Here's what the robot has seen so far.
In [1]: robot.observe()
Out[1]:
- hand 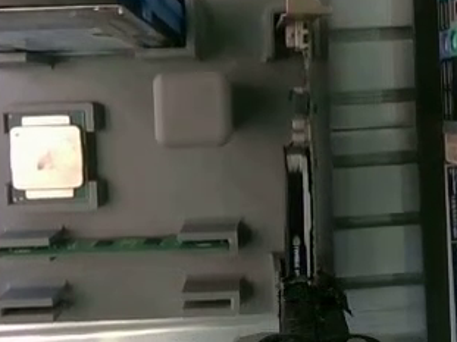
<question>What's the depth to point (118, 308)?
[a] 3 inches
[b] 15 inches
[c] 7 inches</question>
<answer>b</answer>
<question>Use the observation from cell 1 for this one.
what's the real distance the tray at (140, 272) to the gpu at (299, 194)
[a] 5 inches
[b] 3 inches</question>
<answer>a</answer>
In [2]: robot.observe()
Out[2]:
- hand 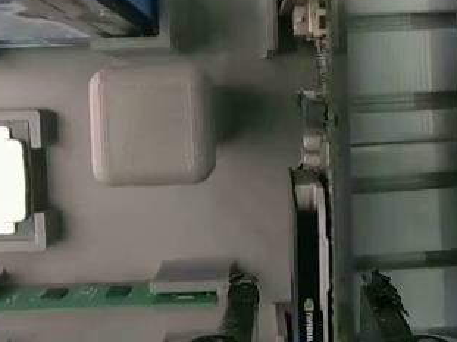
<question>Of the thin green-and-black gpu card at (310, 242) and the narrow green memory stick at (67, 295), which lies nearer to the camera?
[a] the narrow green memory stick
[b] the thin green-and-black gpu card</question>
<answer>b</answer>
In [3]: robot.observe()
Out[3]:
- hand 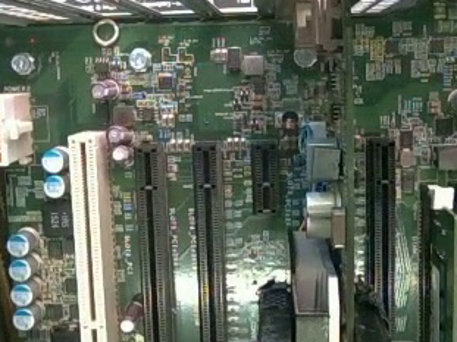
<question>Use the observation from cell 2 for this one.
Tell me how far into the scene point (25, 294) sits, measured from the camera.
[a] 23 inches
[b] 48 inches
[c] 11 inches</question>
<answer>c</answer>
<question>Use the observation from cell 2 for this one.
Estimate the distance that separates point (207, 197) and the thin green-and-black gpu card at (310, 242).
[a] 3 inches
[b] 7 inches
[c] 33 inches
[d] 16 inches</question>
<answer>a</answer>
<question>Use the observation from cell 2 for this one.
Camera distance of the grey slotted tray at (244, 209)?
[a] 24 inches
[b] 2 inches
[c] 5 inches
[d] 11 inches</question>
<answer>d</answer>
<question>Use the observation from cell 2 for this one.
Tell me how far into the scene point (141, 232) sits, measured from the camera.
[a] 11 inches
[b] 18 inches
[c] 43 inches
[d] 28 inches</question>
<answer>a</answer>
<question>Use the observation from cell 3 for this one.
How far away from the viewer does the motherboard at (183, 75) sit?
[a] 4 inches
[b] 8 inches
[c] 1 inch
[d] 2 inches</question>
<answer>b</answer>
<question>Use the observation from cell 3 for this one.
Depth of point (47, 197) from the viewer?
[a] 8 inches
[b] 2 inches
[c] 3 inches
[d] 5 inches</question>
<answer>a</answer>
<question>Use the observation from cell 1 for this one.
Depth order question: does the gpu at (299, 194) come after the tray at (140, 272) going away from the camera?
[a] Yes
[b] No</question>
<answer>b</answer>
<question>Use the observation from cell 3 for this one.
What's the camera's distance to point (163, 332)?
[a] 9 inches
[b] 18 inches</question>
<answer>a</answer>
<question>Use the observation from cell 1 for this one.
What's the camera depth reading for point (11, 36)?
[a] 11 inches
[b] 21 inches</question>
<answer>a</answer>
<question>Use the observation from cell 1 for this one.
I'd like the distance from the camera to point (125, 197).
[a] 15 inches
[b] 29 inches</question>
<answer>a</answer>
